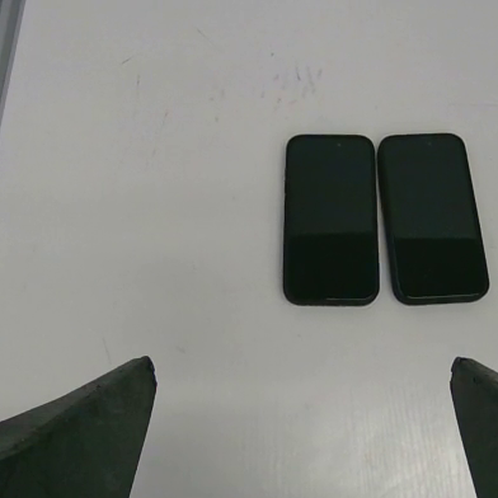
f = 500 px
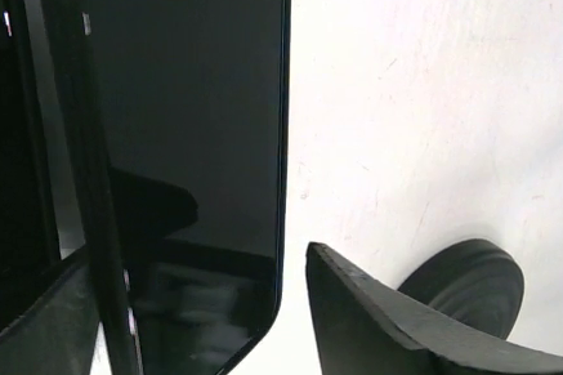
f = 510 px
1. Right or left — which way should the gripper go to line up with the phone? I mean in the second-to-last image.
Right.
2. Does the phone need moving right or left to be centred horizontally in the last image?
Right.
